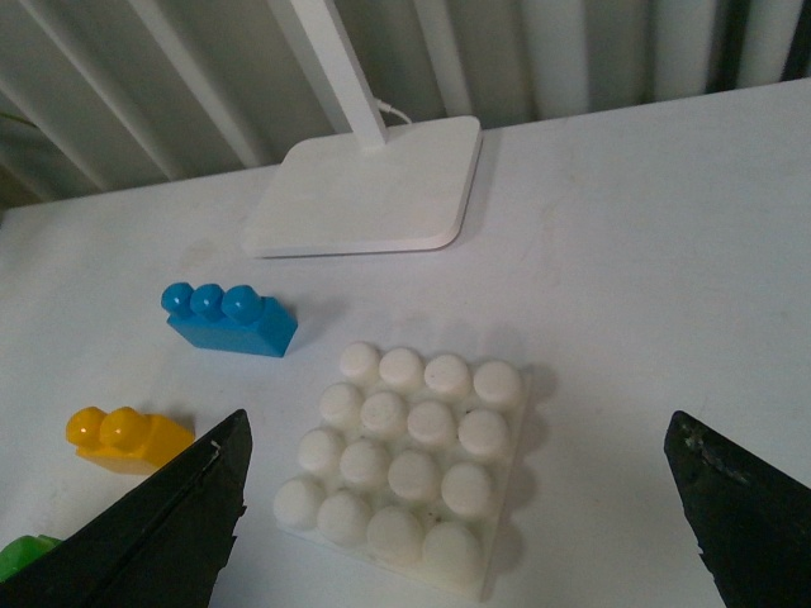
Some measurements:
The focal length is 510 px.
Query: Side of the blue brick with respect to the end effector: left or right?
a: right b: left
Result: b
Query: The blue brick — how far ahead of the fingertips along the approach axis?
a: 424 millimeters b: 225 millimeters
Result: b
